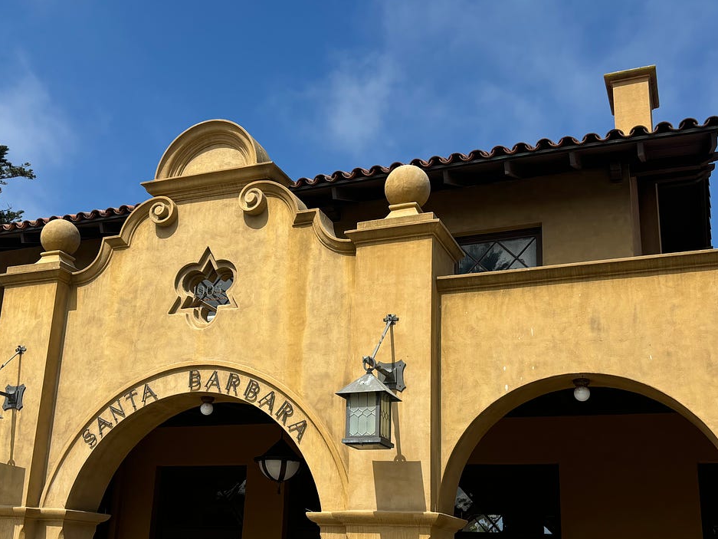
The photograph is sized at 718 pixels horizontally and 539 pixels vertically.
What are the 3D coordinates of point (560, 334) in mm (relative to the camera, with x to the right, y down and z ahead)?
(1823, 594, 7575)

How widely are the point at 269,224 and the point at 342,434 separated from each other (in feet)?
8.43

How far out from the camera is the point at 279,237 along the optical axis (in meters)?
9.06

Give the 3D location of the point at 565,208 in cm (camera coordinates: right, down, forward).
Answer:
(250, -74, 1029)

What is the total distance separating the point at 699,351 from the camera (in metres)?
7.12

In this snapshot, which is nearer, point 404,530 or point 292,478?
point 404,530

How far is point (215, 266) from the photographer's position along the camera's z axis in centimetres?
934

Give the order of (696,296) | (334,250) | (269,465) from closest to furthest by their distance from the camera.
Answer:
(696,296) < (334,250) < (269,465)

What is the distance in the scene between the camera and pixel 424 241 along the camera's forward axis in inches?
325

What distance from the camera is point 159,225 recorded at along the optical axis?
9703mm

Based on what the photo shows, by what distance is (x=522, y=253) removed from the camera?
34.1 ft

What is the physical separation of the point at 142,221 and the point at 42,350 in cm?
192

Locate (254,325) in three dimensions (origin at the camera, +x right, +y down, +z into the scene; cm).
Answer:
(-112, 60, 881)

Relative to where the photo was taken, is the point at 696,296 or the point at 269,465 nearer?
the point at 696,296

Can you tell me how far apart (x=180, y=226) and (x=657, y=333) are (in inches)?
211

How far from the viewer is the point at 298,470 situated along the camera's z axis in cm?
1073

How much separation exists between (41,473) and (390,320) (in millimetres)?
4484

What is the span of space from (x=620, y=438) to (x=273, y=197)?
5.37 metres

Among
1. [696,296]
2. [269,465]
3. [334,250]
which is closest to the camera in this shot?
[696,296]

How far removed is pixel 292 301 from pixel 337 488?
2.04 m

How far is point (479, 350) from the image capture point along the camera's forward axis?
7.82 m

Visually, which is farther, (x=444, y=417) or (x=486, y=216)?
(x=486, y=216)

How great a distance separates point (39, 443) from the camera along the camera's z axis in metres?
9.23
